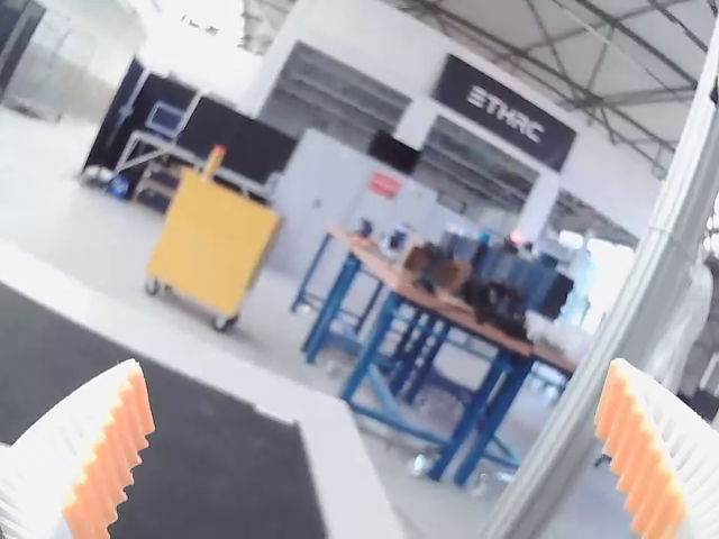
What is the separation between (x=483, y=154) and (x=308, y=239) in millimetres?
2846

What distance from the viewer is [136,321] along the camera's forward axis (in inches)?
40.80

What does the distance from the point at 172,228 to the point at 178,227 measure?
0.036 m

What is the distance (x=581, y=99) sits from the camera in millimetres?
8465

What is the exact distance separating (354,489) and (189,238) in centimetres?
298.4

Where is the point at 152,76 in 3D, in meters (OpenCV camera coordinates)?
(-2.605, -2.490, 6.686)

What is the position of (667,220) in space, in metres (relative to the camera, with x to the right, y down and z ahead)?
(0.511, -0.106, 0.938)

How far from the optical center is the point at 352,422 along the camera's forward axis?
113.1 cm

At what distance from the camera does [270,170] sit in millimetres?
7175

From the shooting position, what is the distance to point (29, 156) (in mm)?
5434

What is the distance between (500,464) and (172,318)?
217.0cm

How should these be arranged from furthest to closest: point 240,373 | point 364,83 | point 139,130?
1. point 364,83
2. point 139,130
3. point 240,373

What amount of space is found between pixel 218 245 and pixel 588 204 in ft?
20.977

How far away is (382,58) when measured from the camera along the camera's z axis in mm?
8076

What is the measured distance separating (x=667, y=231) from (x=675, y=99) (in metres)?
7.059

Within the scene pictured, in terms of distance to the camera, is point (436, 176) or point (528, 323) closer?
point (528, 323)

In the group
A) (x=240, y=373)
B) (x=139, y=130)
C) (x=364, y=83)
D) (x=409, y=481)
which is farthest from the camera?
(x=364, y=83)

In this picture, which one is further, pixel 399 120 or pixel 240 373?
pixel 399 120

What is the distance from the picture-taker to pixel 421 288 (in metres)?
2.956

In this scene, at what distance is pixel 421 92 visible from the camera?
26.963 ft

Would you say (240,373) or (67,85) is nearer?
(240,373)

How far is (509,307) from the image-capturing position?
10.797 ft

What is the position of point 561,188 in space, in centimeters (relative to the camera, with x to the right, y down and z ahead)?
(275.0, -135.3, 838.9)
